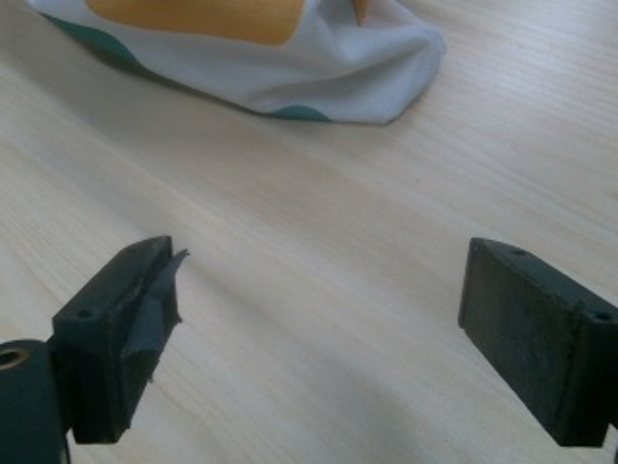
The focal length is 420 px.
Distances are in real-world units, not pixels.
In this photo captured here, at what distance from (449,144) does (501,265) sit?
13.3 cm

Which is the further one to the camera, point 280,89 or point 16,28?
point 16,28

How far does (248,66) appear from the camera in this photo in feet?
0.606

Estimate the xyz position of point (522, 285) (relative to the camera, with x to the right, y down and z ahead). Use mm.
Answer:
(40, 10, 81)

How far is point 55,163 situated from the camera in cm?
19.3

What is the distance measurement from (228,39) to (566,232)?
0.530 feet

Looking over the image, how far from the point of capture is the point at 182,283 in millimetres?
159

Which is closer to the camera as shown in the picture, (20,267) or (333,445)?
(333,445)

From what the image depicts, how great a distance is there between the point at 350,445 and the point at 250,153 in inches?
5.16

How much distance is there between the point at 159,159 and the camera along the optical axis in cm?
19.6

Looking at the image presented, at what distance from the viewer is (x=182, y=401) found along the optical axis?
135 mm

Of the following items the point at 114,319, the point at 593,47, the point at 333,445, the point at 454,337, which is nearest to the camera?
the point at 114,319

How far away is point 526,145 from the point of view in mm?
208

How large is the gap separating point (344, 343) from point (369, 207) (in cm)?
6.2

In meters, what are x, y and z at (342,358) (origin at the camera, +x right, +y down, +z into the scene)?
(0.011, 0.043, 0.145)

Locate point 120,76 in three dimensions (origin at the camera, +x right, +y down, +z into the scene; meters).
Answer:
(-0.108, -0.089, 0.233)

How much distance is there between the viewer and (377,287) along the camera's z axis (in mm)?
162

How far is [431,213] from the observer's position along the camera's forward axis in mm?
183

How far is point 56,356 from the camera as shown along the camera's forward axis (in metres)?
0.063

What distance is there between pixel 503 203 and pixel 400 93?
0.069 metres

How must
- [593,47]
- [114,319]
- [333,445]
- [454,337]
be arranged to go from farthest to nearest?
[593,47], [454,337], [333,445], [114,319]

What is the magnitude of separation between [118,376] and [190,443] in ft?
0.250

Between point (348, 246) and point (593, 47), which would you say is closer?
point (348, 246)
